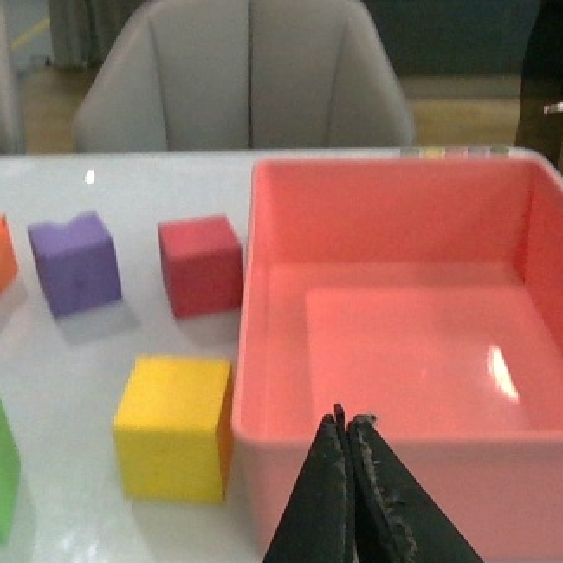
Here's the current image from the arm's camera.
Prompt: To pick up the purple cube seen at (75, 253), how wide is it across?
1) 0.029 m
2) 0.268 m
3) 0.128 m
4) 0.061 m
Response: 4) 0.061 m

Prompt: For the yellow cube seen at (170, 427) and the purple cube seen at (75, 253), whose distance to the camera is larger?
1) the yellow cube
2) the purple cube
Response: 2) the purple cube

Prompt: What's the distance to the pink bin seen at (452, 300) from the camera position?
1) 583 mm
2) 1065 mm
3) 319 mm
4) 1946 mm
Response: 1) 583 mm

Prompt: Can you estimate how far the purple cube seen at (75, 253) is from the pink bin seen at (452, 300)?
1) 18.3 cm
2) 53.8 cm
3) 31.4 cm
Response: 3) 31.4 cm

